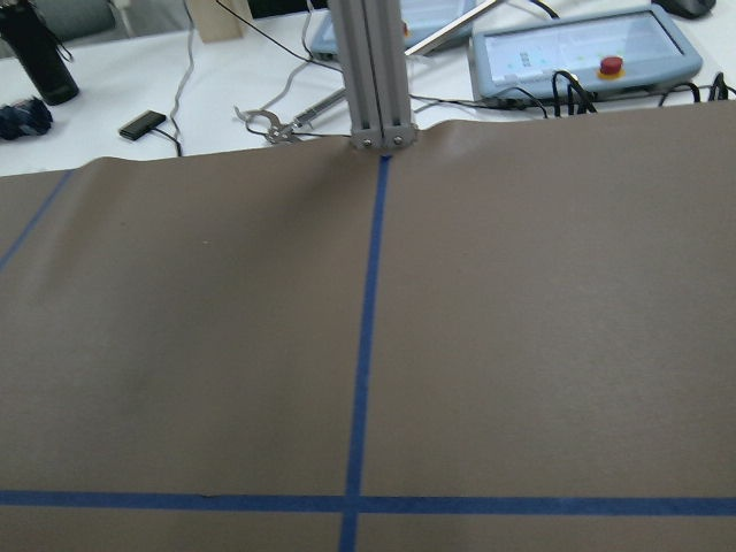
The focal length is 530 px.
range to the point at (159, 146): 0.779 m
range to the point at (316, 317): 0.408 m
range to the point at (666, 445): 0.311 m
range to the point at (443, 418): 0.342 m
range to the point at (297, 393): 0.370 m
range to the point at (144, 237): 0.497 m
